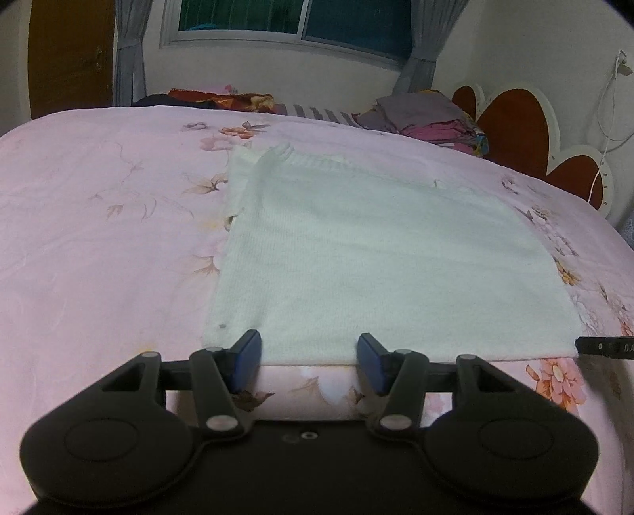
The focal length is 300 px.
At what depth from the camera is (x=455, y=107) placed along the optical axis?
1.370 m

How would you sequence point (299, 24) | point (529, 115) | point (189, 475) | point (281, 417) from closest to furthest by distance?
1. point (189, 475)
2. point (281, 417)
3. point (529, 115)
4. point (299, 24)

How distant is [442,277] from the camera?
240 mm

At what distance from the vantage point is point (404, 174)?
0.398m

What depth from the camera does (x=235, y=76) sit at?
1542mm

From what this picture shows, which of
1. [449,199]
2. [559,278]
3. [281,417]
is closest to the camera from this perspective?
[281,417]

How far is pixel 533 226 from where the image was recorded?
406 mm

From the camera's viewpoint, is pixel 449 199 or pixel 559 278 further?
pixel 449 199

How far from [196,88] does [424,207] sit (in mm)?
1859

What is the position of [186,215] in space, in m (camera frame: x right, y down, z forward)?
(-0.109, -0.048, 0.239)

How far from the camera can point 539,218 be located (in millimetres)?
439

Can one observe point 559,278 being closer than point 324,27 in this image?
Yes

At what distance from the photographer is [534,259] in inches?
11.58

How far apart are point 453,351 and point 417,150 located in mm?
443

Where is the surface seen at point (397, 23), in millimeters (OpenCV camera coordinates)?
(582, -1670, 1409)

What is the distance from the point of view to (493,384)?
3.04 inches

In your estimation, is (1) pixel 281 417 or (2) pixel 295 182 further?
(2) pixel 295 182

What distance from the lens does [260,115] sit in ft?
1.563

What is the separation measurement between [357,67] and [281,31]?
55.4cm

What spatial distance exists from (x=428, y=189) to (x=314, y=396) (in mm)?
320

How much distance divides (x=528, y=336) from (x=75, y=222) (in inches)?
16.72

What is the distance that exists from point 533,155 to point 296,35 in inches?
61.52

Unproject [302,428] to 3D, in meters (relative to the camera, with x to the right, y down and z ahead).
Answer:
(-0.002, 0.036, 0.061)
